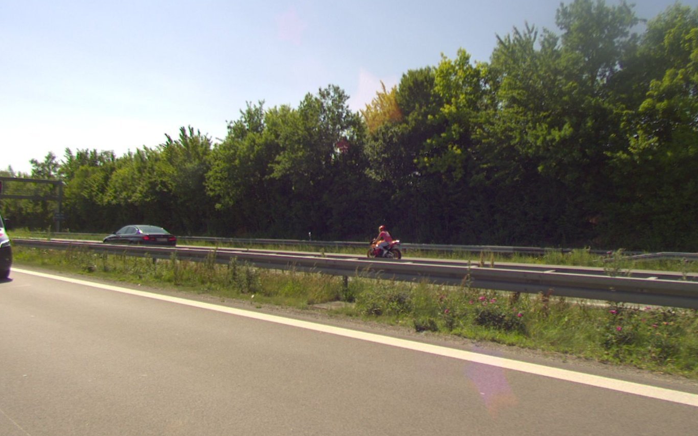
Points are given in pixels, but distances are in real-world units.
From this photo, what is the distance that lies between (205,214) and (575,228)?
3818cm

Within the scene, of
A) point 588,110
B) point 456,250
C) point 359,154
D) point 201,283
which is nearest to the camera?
point 201,283

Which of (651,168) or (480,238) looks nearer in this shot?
(651,168)

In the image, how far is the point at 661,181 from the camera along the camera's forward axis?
2493cm

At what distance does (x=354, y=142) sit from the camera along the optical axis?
1654 inches

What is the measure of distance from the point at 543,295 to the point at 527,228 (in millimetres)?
24225

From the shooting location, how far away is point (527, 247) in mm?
29969

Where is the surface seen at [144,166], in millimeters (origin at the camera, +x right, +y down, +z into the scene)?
(-26412, -6529, 67310)

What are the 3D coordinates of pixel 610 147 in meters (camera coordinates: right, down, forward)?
(13.94, -3.62, 26.72)

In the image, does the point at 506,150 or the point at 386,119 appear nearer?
the point at 506,150

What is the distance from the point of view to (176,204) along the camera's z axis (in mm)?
57375

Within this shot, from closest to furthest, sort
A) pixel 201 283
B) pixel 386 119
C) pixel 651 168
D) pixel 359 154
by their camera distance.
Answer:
pixel 201 283 < pixel 651 168 < pixel 386 119 < pixel 359 154

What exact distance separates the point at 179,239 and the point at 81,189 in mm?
62080

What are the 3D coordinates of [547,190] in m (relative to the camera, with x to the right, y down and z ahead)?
(11.47, -1.58, 29.12)

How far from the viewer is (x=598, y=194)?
28349 millimetres

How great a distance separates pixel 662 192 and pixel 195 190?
139 feet

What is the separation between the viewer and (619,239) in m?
27.0

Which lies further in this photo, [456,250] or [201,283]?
[456,250]

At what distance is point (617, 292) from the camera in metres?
6.21

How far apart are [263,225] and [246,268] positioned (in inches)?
1481

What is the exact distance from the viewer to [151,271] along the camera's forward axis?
546 inches

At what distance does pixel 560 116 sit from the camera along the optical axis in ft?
93.8

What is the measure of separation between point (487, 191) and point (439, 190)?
10.3ft
